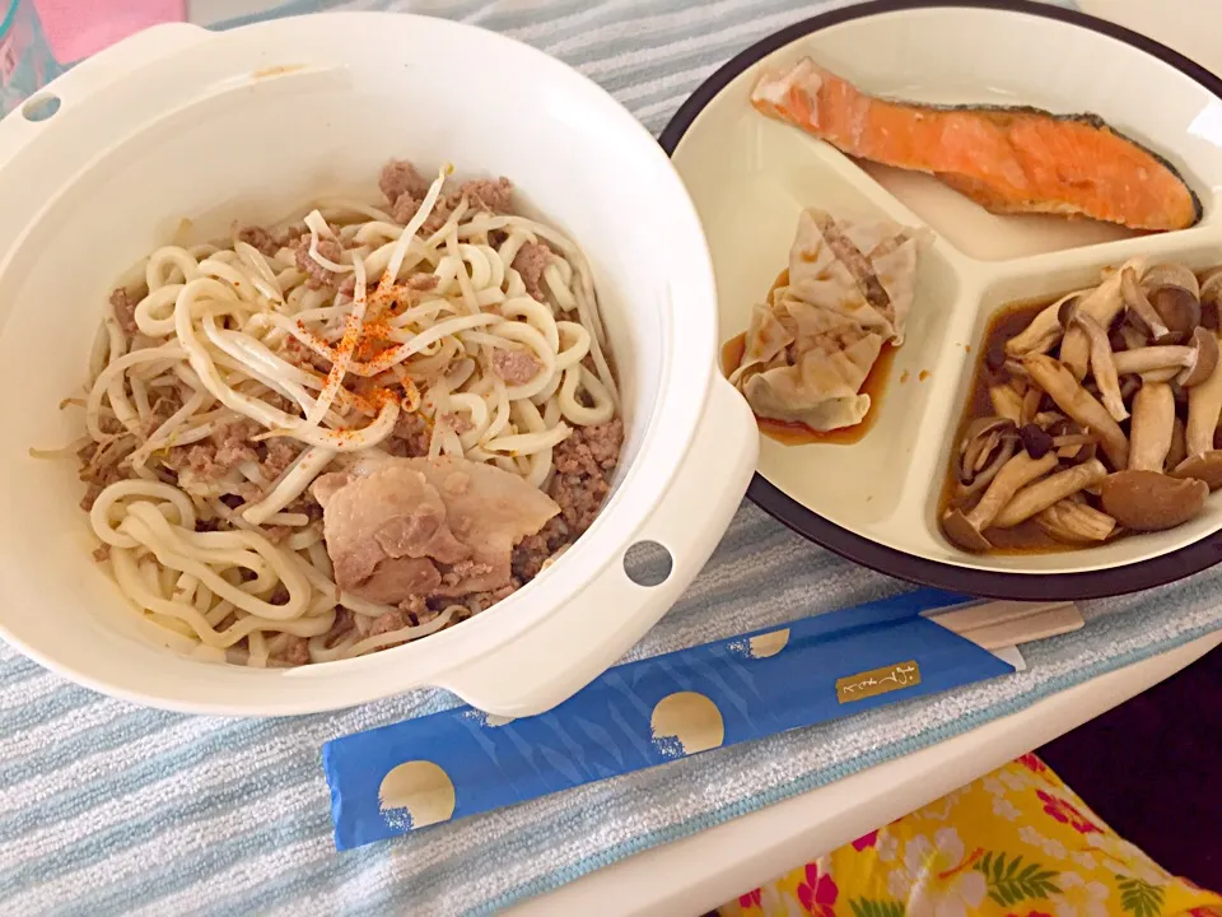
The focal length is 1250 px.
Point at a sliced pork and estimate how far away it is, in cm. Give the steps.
Pixel: (425, 526)
Endpoints: (323, 531), (558, 511)
Span in pixels = sqrt((558 - 323)^2 + (531 - 511)^2) = 236 px
Real span: about 5.7 cm
Distance = focal length * real span / span in pixels = 1250 * 5.7 / 236 = 30.2 cm
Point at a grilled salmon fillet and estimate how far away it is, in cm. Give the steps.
Pixel: (988, 150)
Endpoints: (751, 93), (1198, 204)
Span in pixels = sqrt((1198 - 751)^2 + (204 - 93)^2) = 461 px
Real span: about 14.9 cm
Distance = focal length * real span / span in pixels = 1250 * 14.9 / 461 = 40.4 cm
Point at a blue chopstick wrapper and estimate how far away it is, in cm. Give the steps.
Pixel: (648, 717)
Endpoints: (332, 799), (969, 641)
Span in pixels = sqrt((969 - 332)^2 + (799 - 641)^2) = 656 px
Real span: about 16.6 cm
Distance = focal length * real span / span in pixels = 1250 * 16.6 / 656 = 31.6 cm
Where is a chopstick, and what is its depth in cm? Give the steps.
Pixel: (1010, 622)
Endpoints: (929, 619), (1083, 620)
Span in pixels = sqrt((1083 - 929)^2 + (620 - 619)^2) = 154 px
Real span: about 4.1 cm
Distance = focal length * real span / span in pixels = 1250 * 4.1 / 154 = 33.3 cm
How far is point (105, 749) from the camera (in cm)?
31.9
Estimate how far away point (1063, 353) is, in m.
0.373
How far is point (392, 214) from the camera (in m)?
0.350
